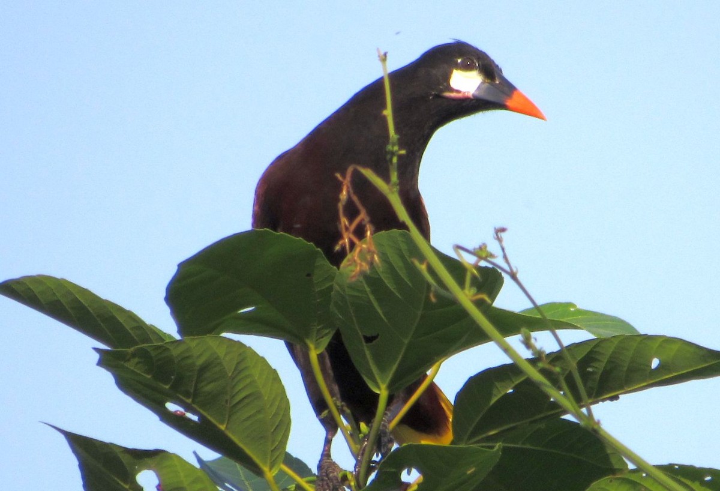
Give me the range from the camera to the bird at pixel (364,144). 107.6 cm.
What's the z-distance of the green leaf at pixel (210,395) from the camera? 73.6 cm.
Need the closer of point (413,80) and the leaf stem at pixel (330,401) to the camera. The leaf stem at pixel (330,401).
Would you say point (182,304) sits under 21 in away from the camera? No.
